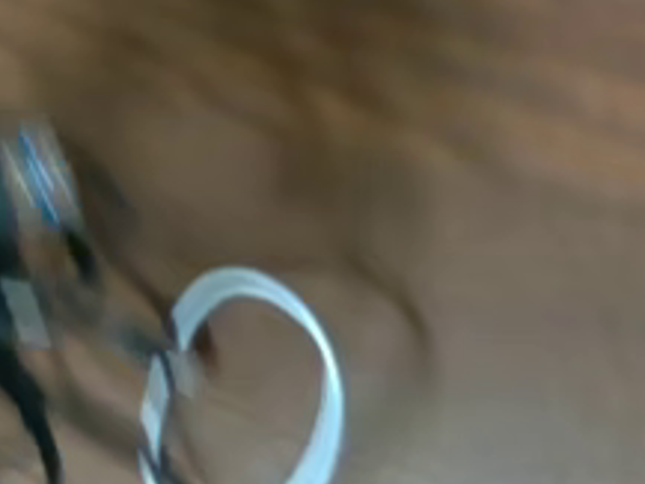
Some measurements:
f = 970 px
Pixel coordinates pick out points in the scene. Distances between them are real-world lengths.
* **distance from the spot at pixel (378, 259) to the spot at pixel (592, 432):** 2.9 inches
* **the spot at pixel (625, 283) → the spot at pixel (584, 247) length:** 0.5 inches
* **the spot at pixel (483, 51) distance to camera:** 11.3 inches
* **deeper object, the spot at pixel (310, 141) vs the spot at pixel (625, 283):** the spot at pixel (310, 141)
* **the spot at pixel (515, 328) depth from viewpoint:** 10.5 inches
